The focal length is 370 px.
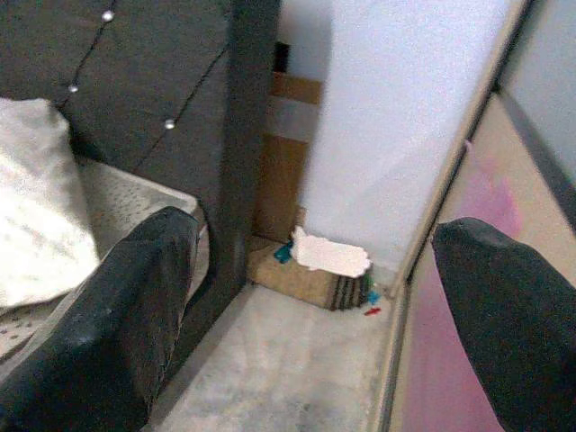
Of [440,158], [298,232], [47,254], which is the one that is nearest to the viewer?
[47,254]

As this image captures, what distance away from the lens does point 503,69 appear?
0.831 meters

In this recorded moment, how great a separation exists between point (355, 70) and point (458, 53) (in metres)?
0.250

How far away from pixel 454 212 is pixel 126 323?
0.834 meters

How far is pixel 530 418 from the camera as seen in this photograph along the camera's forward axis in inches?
2.58

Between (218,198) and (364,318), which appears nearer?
(218,198)

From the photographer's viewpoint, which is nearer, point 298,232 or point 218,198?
point 218,198

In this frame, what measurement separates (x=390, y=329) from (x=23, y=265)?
0.875 m

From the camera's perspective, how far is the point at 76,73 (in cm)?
79.2

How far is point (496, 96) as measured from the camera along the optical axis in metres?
0.800

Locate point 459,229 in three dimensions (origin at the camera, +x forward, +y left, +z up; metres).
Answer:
(0.090, -0.043, -0.004)

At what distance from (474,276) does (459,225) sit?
0.015m

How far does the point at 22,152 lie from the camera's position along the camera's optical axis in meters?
0.588

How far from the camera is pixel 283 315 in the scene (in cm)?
107.8

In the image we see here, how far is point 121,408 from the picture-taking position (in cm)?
6.3

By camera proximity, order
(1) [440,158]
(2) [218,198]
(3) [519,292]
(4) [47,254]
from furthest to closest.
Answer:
(1) [440,158] > (2) [218,198] > (4) [47,254] > (3) [519,292]

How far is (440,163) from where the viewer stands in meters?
0.995

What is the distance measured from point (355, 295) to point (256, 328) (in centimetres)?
31.0

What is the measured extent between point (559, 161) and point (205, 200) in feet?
2.052

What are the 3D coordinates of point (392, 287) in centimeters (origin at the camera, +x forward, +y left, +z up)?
(118.5, -34.1, -23.8)

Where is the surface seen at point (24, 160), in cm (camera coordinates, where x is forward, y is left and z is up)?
(57.1, 40.9, 8.3)

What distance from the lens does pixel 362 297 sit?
1129 mm
